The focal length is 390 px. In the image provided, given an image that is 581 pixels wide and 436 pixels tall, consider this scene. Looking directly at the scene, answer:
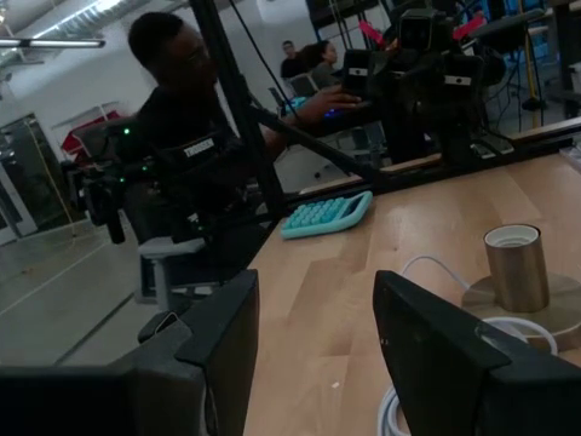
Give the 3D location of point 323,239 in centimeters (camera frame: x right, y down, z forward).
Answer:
(5.3, 3.4, 64.0)

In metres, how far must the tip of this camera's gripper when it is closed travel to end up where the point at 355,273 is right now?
0.411

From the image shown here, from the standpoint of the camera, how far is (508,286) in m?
0.326

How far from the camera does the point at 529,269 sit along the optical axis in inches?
12.35

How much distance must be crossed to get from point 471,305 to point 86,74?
4987 mm

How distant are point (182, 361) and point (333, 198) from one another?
0.729m

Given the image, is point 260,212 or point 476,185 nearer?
point 476,185

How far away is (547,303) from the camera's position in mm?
327

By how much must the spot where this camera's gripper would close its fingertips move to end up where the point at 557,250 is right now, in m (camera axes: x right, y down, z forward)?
(0.269, 0.014, 0.307)

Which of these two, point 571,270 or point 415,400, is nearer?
point 415,400

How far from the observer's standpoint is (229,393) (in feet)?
0.245

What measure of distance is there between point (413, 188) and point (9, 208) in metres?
5.044

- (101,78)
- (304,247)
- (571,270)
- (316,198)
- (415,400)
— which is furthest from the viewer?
(101,78)

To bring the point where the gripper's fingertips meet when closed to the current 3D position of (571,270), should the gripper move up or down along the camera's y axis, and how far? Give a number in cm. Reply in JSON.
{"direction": "down", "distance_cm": 3.0}

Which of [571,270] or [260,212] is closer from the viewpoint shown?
[571,270]

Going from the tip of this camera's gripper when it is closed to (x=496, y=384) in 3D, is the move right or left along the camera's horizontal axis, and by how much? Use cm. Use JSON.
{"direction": "right", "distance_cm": 2.1}

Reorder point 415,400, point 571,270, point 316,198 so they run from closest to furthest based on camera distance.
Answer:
1. point 415,400
2. point 571,270
3. point 316,198

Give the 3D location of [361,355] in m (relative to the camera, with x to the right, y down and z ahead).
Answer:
(0.064, 0.125, 0.363)

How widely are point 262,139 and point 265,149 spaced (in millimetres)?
20

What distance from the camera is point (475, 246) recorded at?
1.553 feet

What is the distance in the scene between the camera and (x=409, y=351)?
0.085 m

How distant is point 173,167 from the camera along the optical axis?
0.859m

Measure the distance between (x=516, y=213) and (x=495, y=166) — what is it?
0.201 m

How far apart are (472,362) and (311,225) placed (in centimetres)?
60.0

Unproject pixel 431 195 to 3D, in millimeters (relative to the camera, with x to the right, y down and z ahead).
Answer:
(233, -37, 664)

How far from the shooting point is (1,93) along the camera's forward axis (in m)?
4.294

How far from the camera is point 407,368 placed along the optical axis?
0.282 feet
